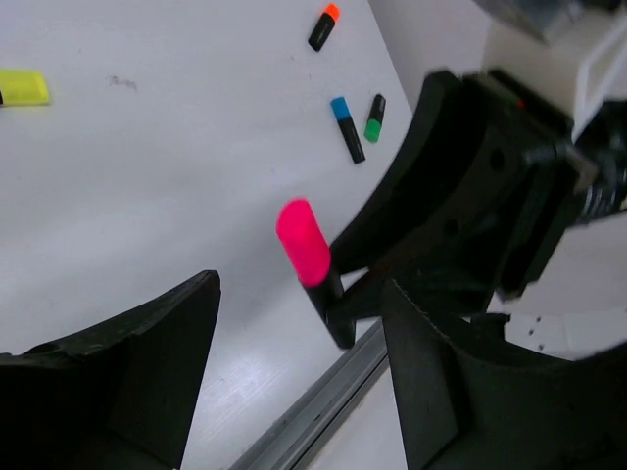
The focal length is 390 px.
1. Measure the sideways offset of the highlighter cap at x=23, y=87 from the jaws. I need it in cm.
It's 22.6 centimetres left.
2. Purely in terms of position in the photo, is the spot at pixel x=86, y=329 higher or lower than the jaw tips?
In the photo, the spot at pixel x=86, y=329 appears lower than the jaw tips.
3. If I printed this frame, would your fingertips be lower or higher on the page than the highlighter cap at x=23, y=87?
In the frame, the fingertips appear lower than the highlighter cap at x=23, y=87.
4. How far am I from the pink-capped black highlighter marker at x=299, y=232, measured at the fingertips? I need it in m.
Looks like 0.024 metres.
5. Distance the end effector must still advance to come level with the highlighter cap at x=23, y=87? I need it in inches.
Close to 7.9 inches.
